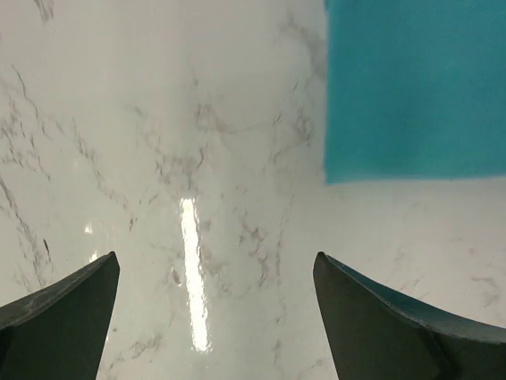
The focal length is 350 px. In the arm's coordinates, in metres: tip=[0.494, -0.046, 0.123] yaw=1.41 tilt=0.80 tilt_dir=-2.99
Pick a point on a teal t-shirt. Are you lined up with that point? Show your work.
Teal t-shirt: at (417, 89)
Spot straight below the gripper: (259, 228)
Error right in the image ≈ 0.094 m
Error up in the image ≈ 0.087 m
Image right, in the arm's axes = (cos(yaw), sin(yaw)) = (cos(1.41), sin(1.41)) = (0.160, 0.987)
Image up, in the arm's axes = (-sin(yaw), cos(yaw)) = (-0.987, 0.160)
Move = error right × image right + error up × image up = 0.094 × (0.160, 0.987) + 0.087 × (-0.987, 0.160) = (-0.071, 0.107) m
Goal = tip + move = (0.494, -0.046) + (-0.071, 0.107) = (0.423, 0.061) m
Distance to move = √((-0.071)² + 0.107²) = 0.128 m
Lined up (within 0.02 m)? 0.128 ≥ 0.02, so no
